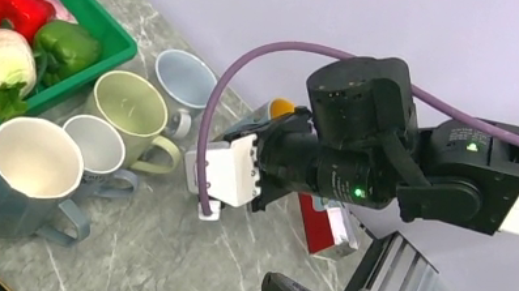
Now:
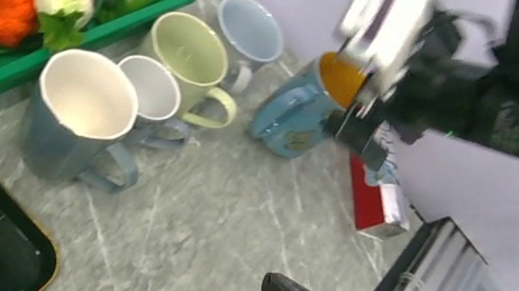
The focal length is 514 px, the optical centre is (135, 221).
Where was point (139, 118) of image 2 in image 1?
[87, 173]
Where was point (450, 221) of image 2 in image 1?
[399, 235]
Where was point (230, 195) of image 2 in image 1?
[185, 233]
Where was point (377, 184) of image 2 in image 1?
[324, 209]
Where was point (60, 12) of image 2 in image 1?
[3, 85]
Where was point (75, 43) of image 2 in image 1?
[20, 111]
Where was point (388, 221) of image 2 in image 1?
[337, 243]
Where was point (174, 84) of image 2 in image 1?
[118, 137]
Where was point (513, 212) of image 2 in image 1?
hidden
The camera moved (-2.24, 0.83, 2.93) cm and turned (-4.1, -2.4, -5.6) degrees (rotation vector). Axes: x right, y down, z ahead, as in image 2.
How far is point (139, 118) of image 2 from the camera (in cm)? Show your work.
Same point in image 1: (87, 173)
Lens distortion: small
With the camera's turn undone = (87, 173) rotated by (4.1, 2.4, 5.6) degrees = (115, 132)
Parallax in x = 115 - 139 = -24 px
Pixels from centre = 115 - 135 = -20 px
Depth = (focal length * move right - pixels from centre * move ahead) / parallax = (514 * (-2.24) - (-20) * 2.93) / (-24) = (-1151.36 - (-58.6)) / (-24) = -1092.76 / (-24) = 45.5 cm
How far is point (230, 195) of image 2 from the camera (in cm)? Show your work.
Same point in image 1: (185, 233)
Lens distortion: small
With the camera's turn undone = (185, 233) rotated by (4.1, 2.4, 5.6) degrees = (207, 202)
Parallax in x = 207 - 230 = -23 px
Pixels from centre = 207 - 135 = 72 px
Depth = (focal length * move right - pixels from centre * move ahead) / parallax = (514 * (-2.24) - 72 * 2.93) / (-23) = (-1151.36 - 210.96) / (-23) = -1362.32 / (-23) = 59.2 cm
